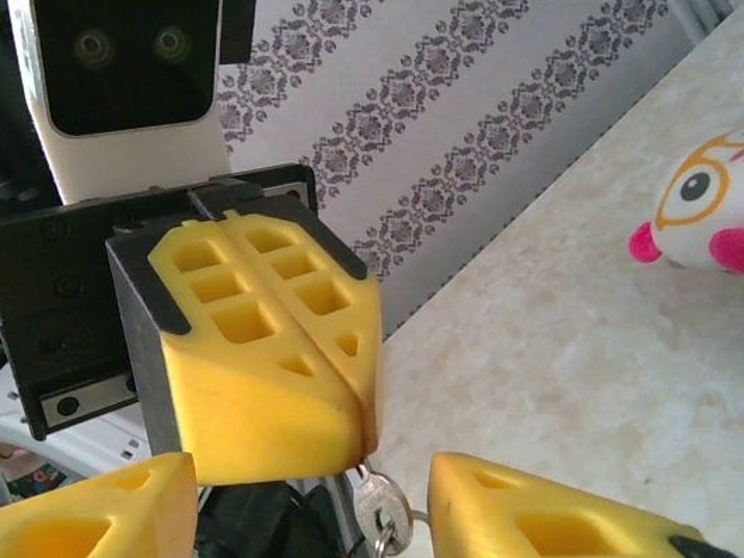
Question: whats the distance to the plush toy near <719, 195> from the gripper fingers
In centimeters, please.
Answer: 41.0 centimeters, roughly.

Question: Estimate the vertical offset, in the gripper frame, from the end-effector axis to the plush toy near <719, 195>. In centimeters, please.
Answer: It's 4.4 centimeters down.

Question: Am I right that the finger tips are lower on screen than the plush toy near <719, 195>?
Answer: Yes.

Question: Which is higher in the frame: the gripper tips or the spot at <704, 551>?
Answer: The gripper tips are higher in the frame.

